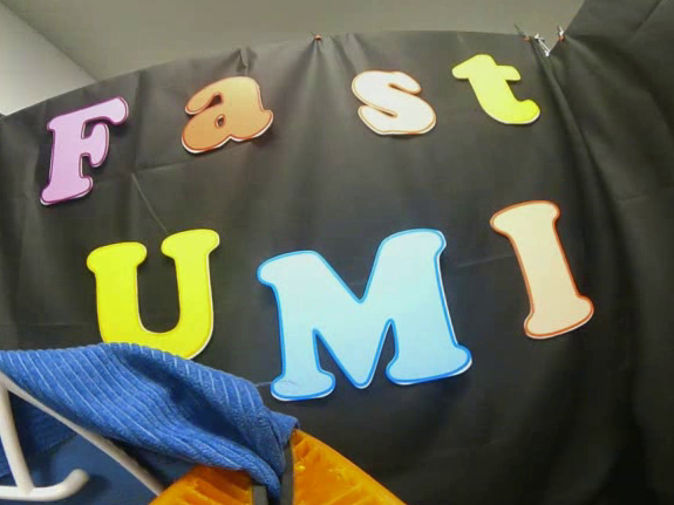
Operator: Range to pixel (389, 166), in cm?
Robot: I'd say 72 centimeters.
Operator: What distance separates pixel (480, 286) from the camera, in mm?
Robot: It's 635 millimeters away.
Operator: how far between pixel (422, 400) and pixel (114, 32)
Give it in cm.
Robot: ~277 centimeters
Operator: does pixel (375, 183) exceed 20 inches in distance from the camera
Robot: yep
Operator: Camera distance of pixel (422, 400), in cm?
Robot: 57 centimeters, roughly.
